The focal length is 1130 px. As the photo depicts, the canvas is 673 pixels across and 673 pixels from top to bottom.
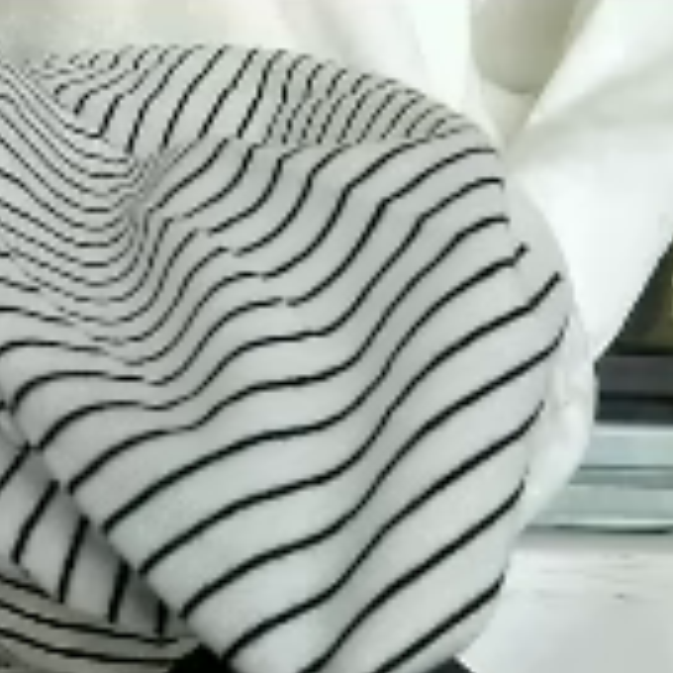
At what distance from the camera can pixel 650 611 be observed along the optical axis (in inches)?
16.21

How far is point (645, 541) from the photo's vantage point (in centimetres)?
40.7

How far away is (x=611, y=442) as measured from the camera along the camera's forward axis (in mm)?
400

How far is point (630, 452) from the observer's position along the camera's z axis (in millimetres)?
402

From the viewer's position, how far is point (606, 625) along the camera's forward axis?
410 mm

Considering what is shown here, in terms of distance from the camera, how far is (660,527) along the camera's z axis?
40.8cm

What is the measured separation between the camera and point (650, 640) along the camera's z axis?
414 millimetres

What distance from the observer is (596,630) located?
0.409m

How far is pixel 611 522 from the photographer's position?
0.405 meters
